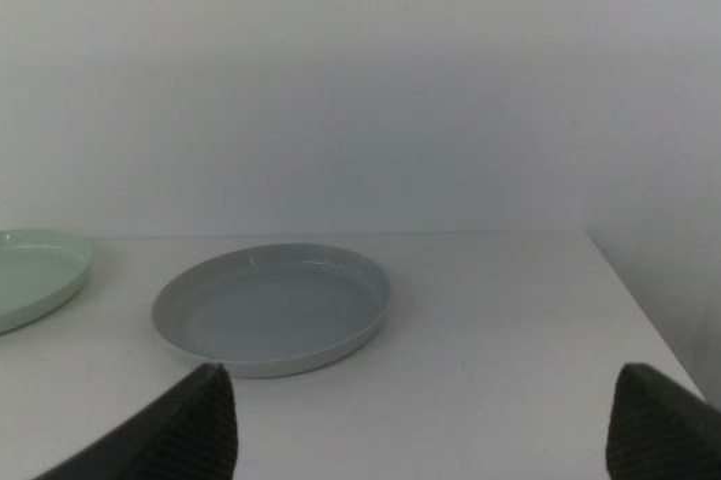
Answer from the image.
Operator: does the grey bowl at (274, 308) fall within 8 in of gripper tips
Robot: no
